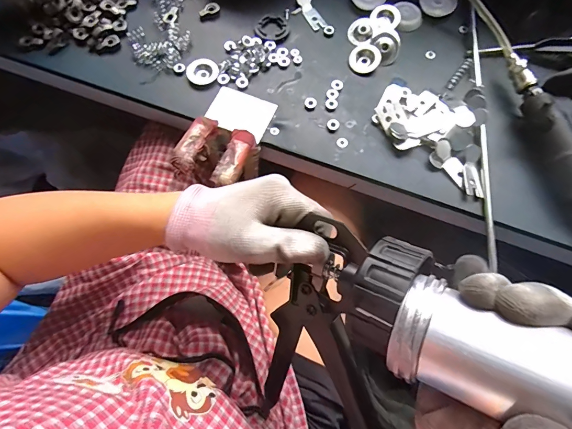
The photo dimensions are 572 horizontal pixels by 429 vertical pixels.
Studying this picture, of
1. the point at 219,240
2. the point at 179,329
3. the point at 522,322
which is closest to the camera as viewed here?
the point at 522,322

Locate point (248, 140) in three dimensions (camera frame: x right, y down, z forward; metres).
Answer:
(-0.042, -0.080, 0.361)

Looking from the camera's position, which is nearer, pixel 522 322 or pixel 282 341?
pixel 522 322

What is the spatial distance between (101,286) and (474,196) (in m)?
0.44

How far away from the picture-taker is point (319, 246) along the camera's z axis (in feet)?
0.70

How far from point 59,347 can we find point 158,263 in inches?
5.49

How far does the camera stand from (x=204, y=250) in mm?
235

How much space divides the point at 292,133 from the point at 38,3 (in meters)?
0.36

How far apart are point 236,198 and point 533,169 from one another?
354 mm

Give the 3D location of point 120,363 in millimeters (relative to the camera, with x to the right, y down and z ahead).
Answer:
(-140, 125, 276)

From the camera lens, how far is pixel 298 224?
9.21 inches

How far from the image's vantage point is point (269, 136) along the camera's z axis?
0.39 metres

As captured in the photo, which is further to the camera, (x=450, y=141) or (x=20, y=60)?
(x=20, y=60)

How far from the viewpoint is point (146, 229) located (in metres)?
0.26

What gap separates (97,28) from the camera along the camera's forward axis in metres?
0.41

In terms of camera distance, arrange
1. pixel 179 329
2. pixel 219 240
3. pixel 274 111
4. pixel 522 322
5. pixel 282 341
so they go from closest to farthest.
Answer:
1. pixel 522 322
2. pixel 219 240
3. pixel 282 341
4. pixel 179 329
5. pixel 274 111

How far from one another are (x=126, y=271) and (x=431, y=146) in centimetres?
38.8

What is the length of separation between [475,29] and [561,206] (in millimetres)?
252

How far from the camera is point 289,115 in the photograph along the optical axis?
0.40m

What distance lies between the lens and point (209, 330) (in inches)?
13.80

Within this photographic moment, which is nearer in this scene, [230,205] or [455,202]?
[230,205]

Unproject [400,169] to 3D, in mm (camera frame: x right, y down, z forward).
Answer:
(133, -53, 388)

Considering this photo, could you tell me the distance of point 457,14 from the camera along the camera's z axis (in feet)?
1.50
